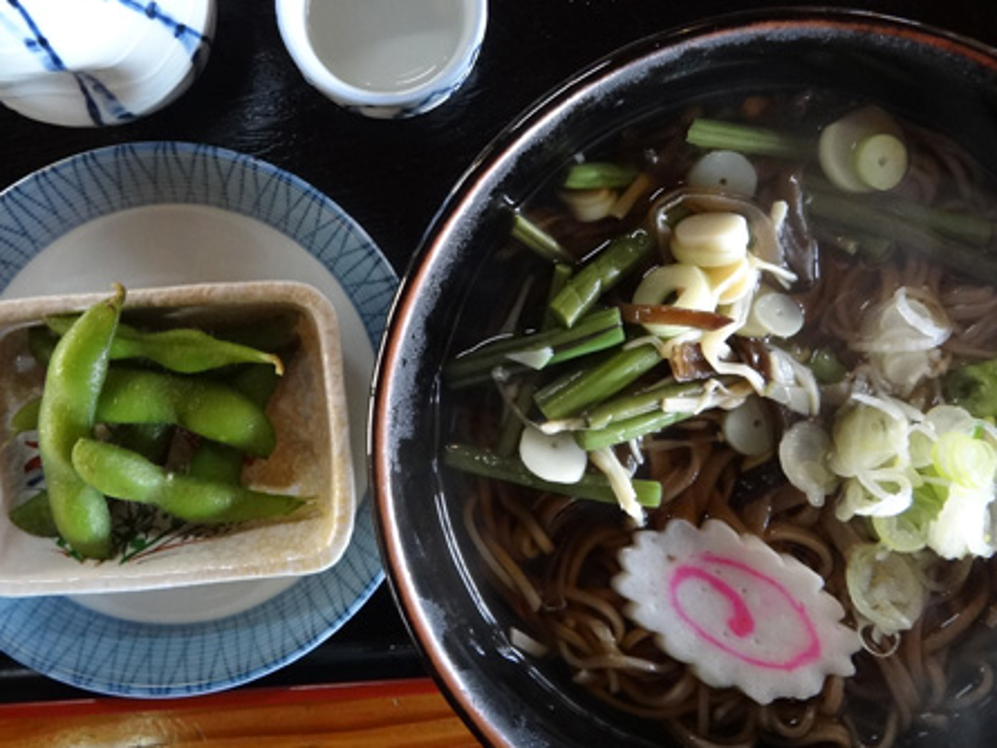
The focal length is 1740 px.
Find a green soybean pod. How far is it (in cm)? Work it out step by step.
Position in the image: (77, 426)
Edge pixels: (75, 552), (84, 312)
Span in pixels = √((84 - 75)² + (552 - 312)²) = 240 px
True span ≈ 6.0 cm
Depth = focal length × true span / span in pixels = 1740 × 6.0 / 240 = 43.5 cm
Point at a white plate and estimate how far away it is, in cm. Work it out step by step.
Position in the image: (137, 251)
Edge pixels: (124, 695), (151, 144)
Span in pixels = √((151 - 124)² + (695 - 144)²) = 552 px
True span ≈ 14.6 cm
Depth = focal length × true span / span in pixels = 1740 × 14.6 / 552 = 46.0 cm
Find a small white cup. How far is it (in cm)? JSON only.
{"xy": [381, 7], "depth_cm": 47.1}
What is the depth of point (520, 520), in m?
0.441
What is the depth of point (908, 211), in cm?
43.7
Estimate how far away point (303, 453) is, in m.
0.469
